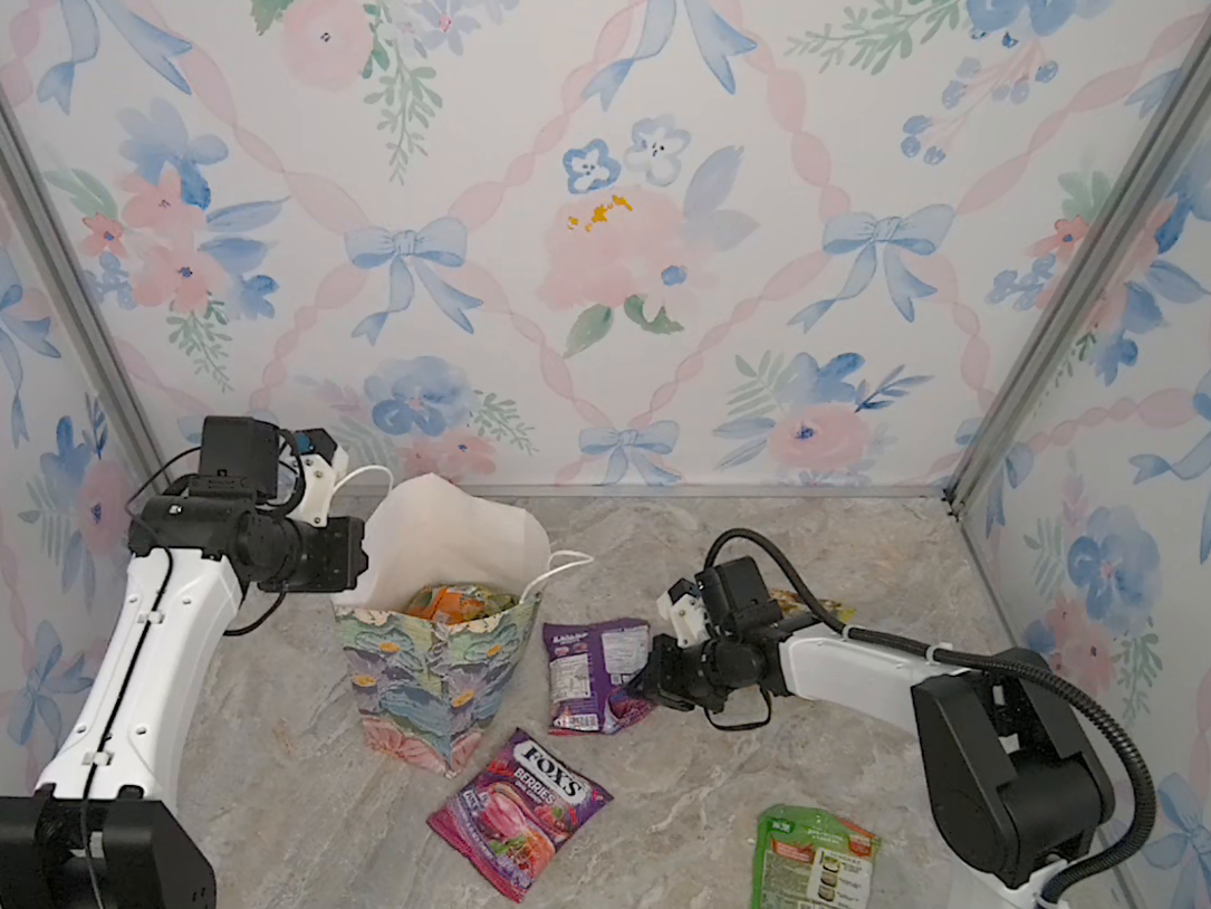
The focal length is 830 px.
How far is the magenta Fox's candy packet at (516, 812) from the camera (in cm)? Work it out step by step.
Actual span ≈ 11.5 cm
Opposite edges: (475, 776), (557, 847)
Apparent span = √((557 − 475)² + (847 − 776)²) = 108 px
Depth = focal length × actual span / apparent span = 830 × 11.5 / 108 = 88.4 cm
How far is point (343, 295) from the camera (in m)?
1.023
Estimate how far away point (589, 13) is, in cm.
80.4
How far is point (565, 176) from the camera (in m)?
0.922
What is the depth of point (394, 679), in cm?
84.8
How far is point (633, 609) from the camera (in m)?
1.084
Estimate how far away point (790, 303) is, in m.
1.043
